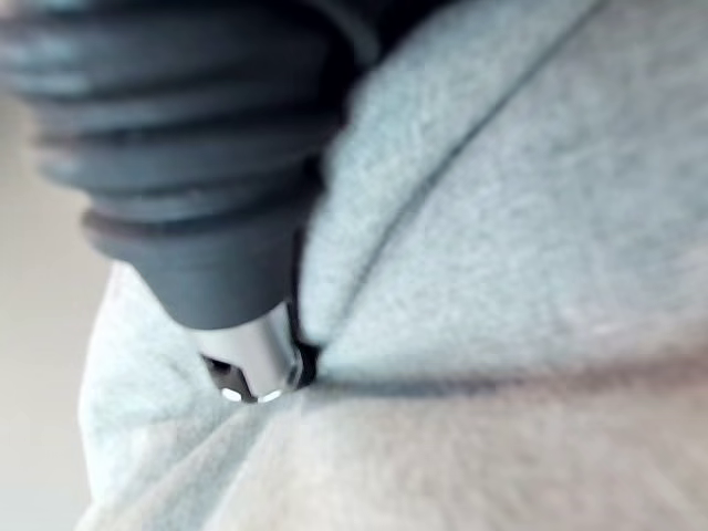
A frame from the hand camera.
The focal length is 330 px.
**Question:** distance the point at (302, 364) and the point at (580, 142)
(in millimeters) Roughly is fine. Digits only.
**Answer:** 89

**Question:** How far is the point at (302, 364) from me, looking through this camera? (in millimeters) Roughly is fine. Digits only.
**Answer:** 85

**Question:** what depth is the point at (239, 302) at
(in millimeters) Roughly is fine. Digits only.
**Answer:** 71

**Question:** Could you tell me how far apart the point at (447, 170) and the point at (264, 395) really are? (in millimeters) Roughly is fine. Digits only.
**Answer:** 69

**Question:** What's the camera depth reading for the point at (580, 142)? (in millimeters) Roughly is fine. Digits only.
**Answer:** 83

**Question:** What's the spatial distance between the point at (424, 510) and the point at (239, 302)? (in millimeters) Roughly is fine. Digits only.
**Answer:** 54

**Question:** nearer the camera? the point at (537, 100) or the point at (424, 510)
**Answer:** point at (424, 510)

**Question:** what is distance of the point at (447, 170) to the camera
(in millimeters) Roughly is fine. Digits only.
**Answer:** 70

